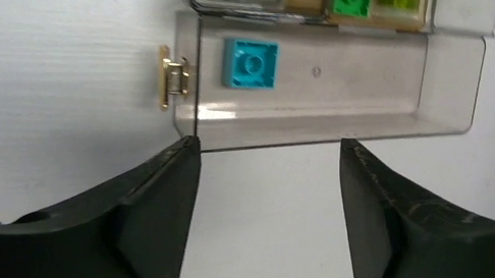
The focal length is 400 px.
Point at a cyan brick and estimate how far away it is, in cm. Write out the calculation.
Location: (251, 63)
Opposite edges: (223, 62), (275, 67)
Apparent size = √((275 - 223)² + (67 - 62)²) = 52 px
Physical size ≈ 3.6 cm
Depth = focal length · physical size / apparent size = 400 · 3.6 / 52 = 27.7 cm
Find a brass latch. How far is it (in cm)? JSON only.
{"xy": [173, 77], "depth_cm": 23.6}
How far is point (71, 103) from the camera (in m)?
0.25
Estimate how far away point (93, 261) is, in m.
0.07
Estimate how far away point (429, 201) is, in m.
0.09
